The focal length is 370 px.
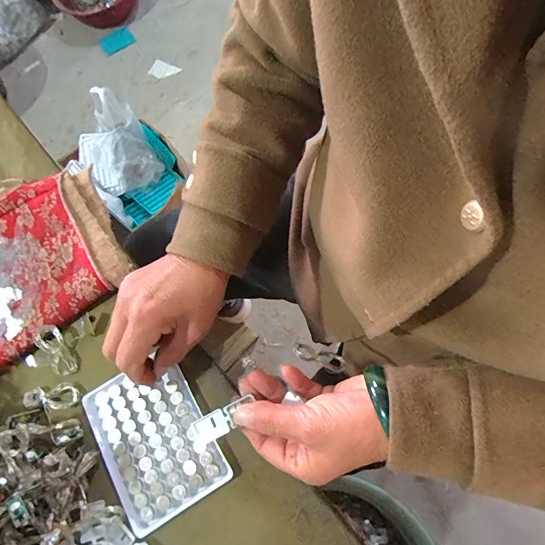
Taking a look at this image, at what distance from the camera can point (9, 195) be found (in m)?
0.393

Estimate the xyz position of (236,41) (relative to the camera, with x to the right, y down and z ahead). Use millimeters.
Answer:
(-31, -202, 322)

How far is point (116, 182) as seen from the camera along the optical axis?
0.892 meters

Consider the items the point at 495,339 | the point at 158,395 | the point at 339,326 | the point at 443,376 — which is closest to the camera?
the point at 495,339

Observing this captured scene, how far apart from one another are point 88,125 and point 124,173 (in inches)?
27.36

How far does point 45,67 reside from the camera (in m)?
1.478

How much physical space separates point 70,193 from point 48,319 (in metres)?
0.135

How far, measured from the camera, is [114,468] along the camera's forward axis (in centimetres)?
32.1

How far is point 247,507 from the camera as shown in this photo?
30.7 cm

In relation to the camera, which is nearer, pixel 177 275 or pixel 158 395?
pixel 177 275

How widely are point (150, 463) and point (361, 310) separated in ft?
0.733

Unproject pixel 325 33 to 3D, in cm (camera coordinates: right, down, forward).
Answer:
(2.7, -12.2, 18.9)

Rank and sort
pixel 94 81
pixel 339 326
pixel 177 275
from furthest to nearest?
1. pixel 94 81
2. pixel 339 326
3. pixel 177 275

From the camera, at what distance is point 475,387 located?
23.5 centimetres

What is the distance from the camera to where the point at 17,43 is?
1.461 m

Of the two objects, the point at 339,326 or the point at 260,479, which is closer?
the point at 260,479

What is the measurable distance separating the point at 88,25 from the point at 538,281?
6.134 feet

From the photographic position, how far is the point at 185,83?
139.2 centimetres

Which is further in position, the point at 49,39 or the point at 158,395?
the point at 49,39

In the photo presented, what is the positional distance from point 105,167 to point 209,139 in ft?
2.220

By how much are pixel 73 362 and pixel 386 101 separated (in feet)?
1.129

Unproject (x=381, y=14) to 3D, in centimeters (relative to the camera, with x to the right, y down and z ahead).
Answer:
(5.2, -12.4, 17.8)

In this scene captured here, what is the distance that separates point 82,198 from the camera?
1.296 feet
